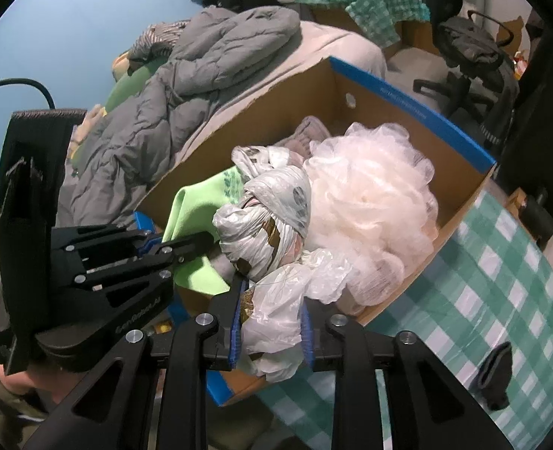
* **distance to the spot at pixel (141, 210) minus distance to the spot at pixel (80, 308) (inches):** 6.5
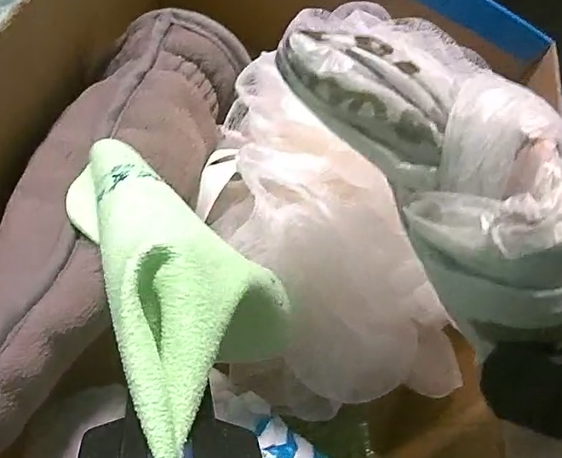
* **distance to the spot at pixel (467, 15) minus distance to the spot at pixel (187, 134) (inches):** 2.2
